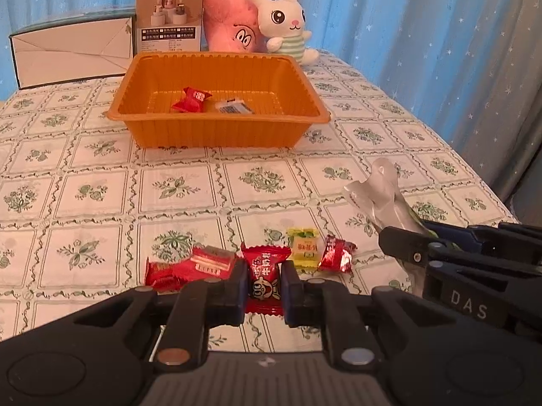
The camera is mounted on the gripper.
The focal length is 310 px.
Measured from the camera, the farther of the pink plush seen at (x=230, y=14) and the small red candy seen at (x=336, y=259) is the pink plush.
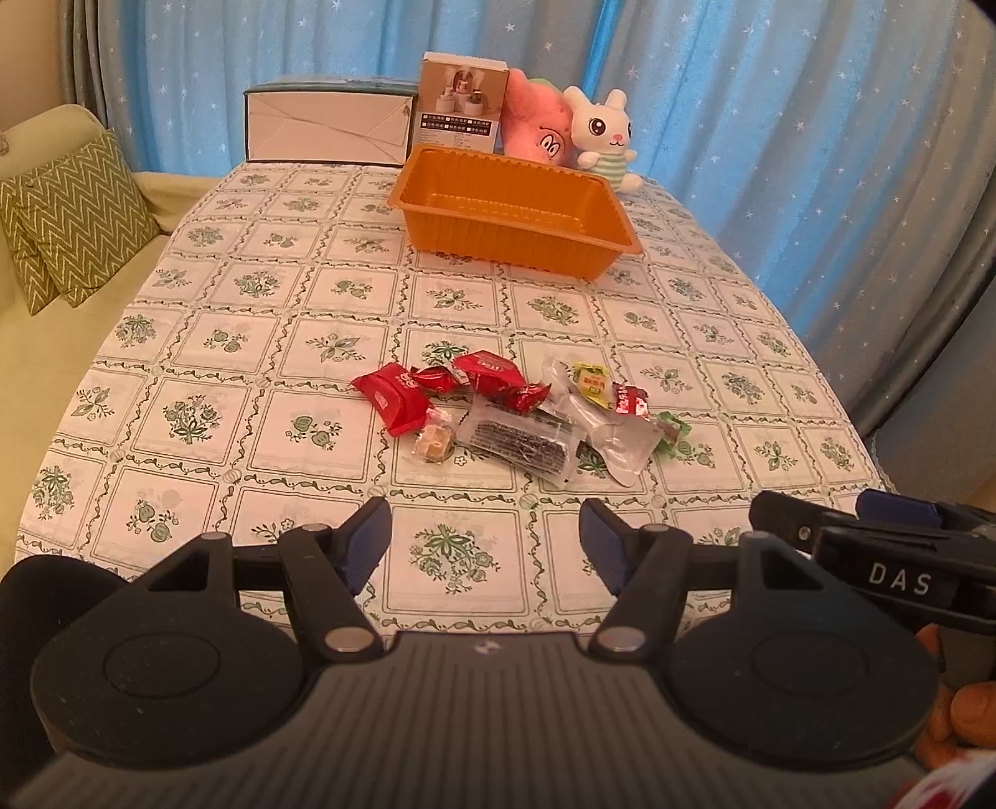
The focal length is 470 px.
Measured from the camera, the farther of the white bunny plush seen at (x=599, y=127) and the red packet seen at (x=392, y=391) is the white bunny plush.
